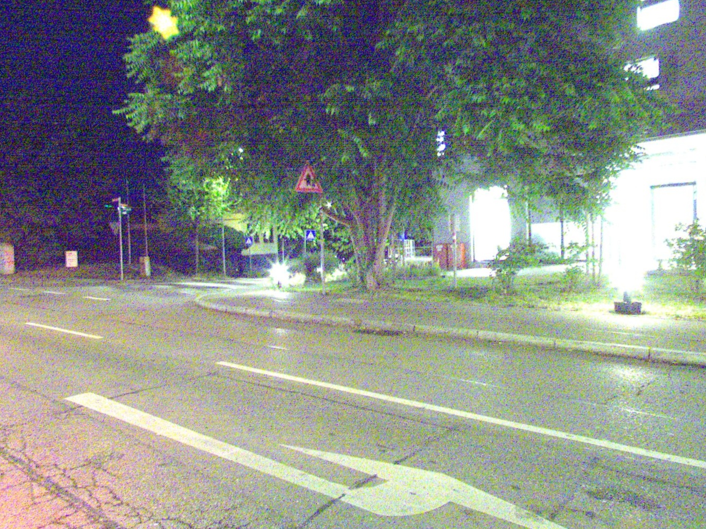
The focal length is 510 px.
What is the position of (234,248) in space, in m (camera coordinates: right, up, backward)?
(-9.08, 1.24, -38.99)

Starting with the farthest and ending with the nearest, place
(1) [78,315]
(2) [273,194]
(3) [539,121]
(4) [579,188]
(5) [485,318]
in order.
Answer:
(2) [273,194] → (1) [78,315] → (4) [579,188] → (5) [485,318] → (3) [539,121]

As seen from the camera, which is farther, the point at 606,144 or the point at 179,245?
the point at 179,245

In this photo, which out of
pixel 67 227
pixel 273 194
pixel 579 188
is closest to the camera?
pixel 579 188

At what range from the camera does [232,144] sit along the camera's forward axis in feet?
46.0

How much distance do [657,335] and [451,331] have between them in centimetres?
274

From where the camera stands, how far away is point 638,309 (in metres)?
8.78

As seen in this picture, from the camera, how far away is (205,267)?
38.0 metres

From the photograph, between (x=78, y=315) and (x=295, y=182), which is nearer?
(x=78, y=315)

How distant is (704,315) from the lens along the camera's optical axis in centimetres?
833

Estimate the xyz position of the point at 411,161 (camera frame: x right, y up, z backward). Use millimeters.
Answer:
(1141, 1956, -10018)

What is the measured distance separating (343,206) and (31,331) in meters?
7.80

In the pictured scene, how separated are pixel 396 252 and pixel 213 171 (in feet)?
22.1

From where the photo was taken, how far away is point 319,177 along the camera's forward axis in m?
11.3

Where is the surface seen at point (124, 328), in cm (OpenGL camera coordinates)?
(-415, -112, -918)

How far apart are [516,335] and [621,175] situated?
6191 millimetres

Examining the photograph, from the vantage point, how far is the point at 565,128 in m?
12.2

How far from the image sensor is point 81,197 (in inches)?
1155

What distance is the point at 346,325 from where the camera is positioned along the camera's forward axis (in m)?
9.22

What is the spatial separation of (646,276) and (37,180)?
1269 inches

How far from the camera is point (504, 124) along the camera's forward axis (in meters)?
8.41

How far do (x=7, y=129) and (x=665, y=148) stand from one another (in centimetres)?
3213
